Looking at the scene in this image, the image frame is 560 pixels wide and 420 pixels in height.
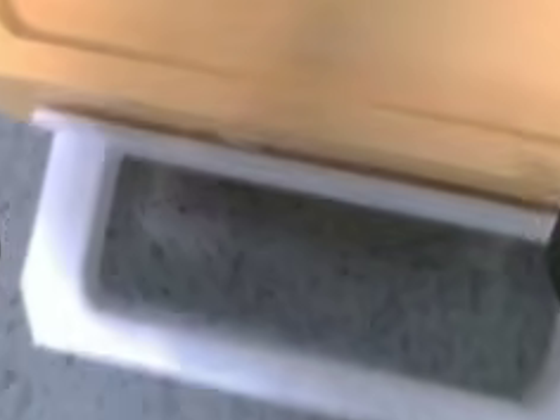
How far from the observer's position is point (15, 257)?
9.00 inches

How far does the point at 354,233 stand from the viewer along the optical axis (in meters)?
0.23

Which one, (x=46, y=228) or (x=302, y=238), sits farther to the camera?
(x=302, y=238)

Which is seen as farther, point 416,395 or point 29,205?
point 29,205

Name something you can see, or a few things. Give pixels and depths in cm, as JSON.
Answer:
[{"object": "handle", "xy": [278, 373], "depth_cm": 18.3}]

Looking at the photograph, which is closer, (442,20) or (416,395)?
(442,20)

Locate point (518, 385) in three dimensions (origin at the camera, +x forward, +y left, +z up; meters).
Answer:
(0.223, -0.067, -0.050)

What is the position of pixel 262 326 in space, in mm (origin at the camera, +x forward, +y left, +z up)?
(225, 5, -34)

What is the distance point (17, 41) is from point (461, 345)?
145 mm

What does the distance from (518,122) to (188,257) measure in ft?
0.35

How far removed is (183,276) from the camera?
0.23m

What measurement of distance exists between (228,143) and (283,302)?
0.07 metres

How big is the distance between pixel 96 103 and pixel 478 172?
7.9 cm

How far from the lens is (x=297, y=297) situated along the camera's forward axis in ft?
0.74

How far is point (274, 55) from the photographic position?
6.21 inches

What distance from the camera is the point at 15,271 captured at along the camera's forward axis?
22.8 centimetres

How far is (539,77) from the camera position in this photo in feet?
0.52

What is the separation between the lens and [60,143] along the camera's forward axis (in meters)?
0.19
